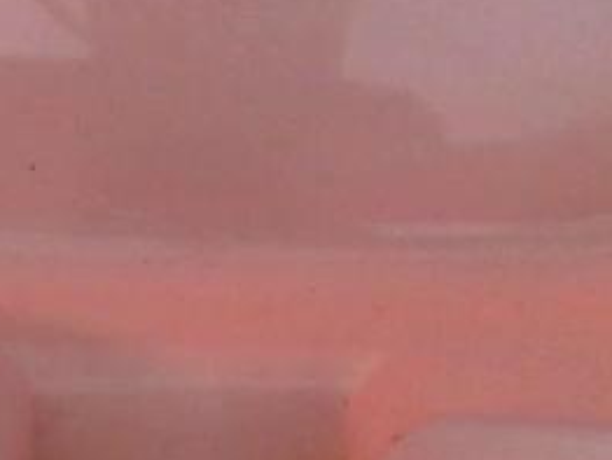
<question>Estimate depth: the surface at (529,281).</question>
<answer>The depth is 0.081 meters.</answer>
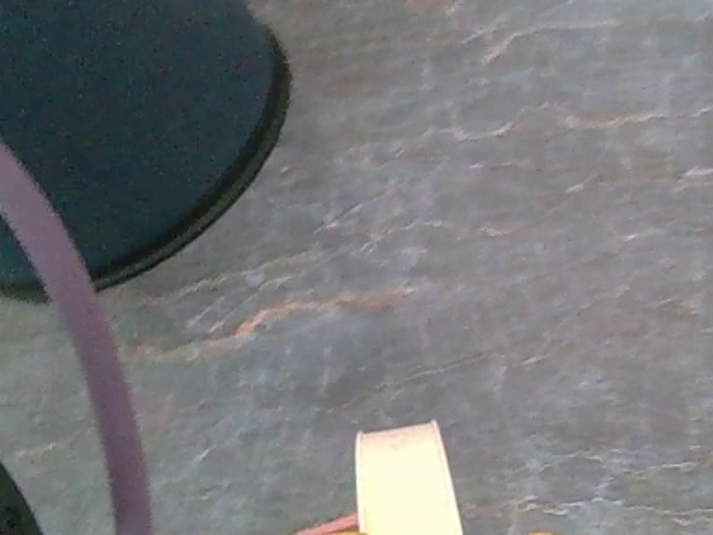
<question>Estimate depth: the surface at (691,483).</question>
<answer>The depth is 0.246 meters.</answer>
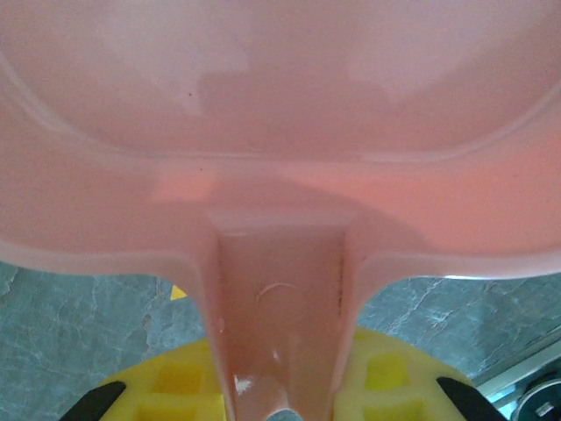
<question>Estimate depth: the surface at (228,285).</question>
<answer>The depth is 0.062 meters.</answer>
